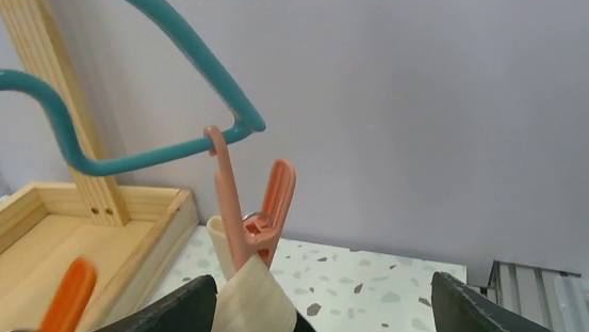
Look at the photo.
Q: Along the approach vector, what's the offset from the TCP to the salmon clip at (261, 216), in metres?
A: ~0.028m
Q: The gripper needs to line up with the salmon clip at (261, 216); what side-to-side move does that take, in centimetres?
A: left 2.6cm
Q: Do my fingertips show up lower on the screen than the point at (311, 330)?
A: no
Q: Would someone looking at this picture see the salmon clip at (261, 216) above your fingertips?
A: yes
